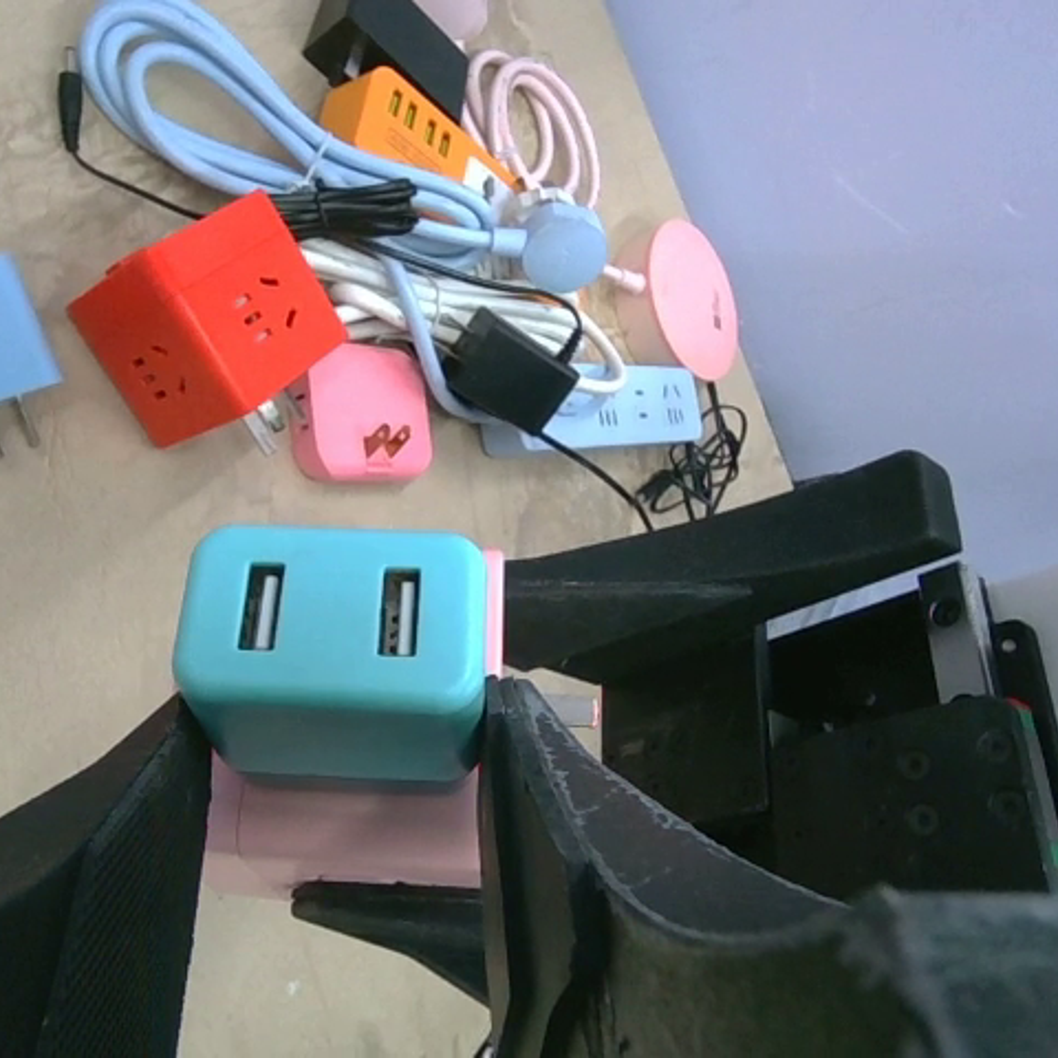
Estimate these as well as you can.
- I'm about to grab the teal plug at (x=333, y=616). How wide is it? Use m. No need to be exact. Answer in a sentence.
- That'd be about 0.04 m.
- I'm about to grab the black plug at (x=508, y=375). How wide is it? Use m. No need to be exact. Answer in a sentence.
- That'd be about 0.04 m.
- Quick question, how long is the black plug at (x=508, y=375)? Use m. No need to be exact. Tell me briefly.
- Roughly 0.05 m at its longest.
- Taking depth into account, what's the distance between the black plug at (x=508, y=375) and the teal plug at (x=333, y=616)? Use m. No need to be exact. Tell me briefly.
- Best guess: 0.30 m.
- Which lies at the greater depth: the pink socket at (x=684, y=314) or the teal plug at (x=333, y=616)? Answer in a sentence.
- The pink socket is farther.
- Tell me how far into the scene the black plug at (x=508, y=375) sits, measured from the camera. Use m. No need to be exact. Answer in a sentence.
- That's 0.41 m.
